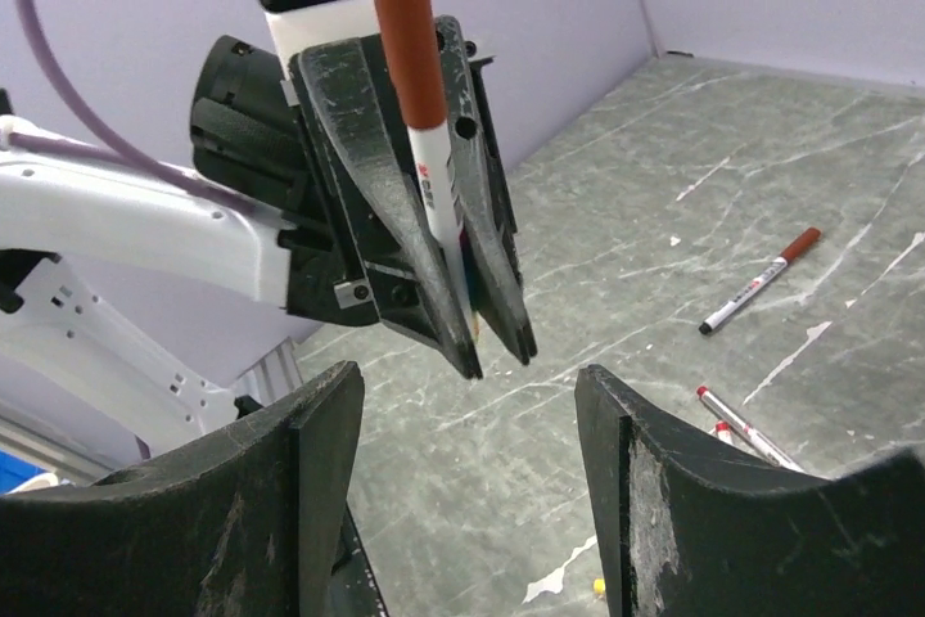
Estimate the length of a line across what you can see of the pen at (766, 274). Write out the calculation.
True size ≈ 14.3 cm
Edge pixels: (701, 333), (817, 230)
Size in the image = √((817 - 701)² + (333 - 230)²) = 155 px
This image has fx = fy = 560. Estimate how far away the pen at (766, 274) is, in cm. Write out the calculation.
Distance = focal length · true size / size in the image = 560 · 14.3 / 155 = 51.7 cm
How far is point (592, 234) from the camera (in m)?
0.65
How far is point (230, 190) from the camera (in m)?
0.30
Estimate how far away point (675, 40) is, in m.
0.83
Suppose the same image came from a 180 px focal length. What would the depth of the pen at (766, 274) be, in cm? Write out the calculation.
Distance = focal length · true size / size in the image = 180 · 14.3 / 155 = 16.6 cm
